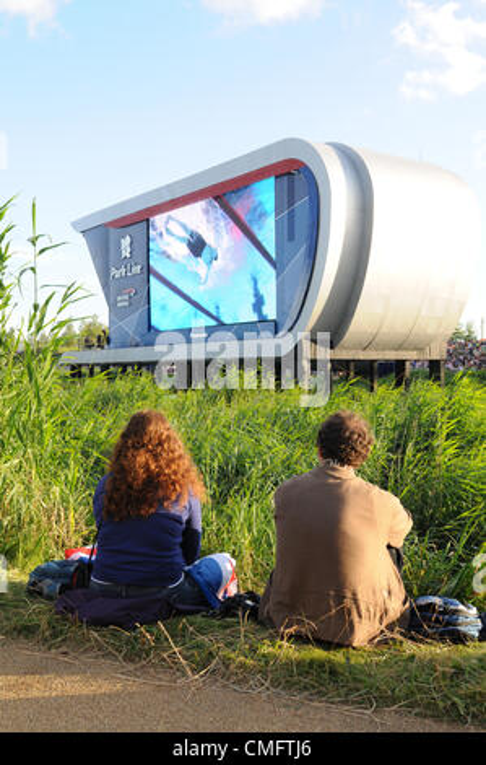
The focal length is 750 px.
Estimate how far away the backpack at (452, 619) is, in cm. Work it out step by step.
Edges: (409, 616), (485, 627)
Actual size: about 35.7 cm
Size in pixels = sqrt((485 - 409)^2 + (627 - 616)^2) = 77 px
Depth = focal length * actual size / size in pixels = 750 * 35.7 / 77 = 347.7 cm
